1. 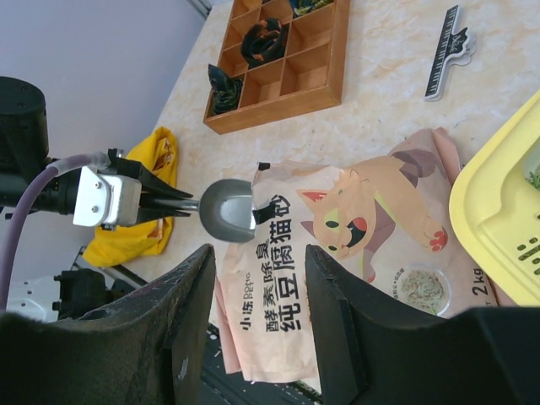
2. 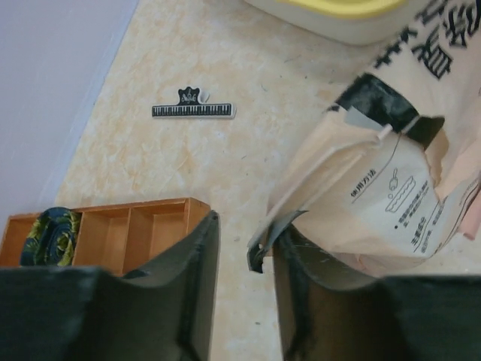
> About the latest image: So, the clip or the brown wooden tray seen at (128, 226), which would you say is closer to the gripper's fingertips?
The brown wooden tray.
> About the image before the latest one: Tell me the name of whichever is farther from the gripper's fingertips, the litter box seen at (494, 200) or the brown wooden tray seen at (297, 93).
The brown wooden tray.
